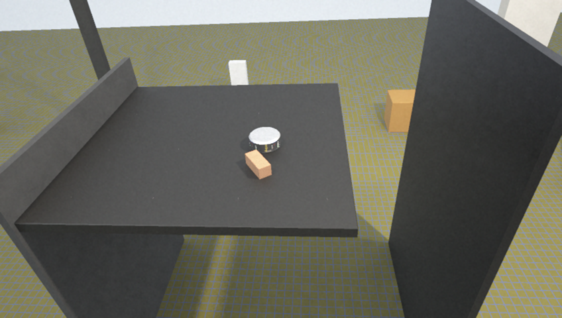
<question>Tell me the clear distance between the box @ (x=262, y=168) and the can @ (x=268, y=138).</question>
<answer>about 2.7cm</answer>
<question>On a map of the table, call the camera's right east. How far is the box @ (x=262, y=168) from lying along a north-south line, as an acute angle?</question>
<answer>about 27 deg</answer>
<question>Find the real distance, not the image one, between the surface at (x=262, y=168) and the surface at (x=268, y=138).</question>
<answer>about 12.4cm</answer>
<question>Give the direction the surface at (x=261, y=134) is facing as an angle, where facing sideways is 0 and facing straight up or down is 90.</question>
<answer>about 90 deg</answer>
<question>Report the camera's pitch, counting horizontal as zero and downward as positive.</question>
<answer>about 36 deg</answer>
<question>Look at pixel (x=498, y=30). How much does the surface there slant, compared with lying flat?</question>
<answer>about 90 deg</answer>
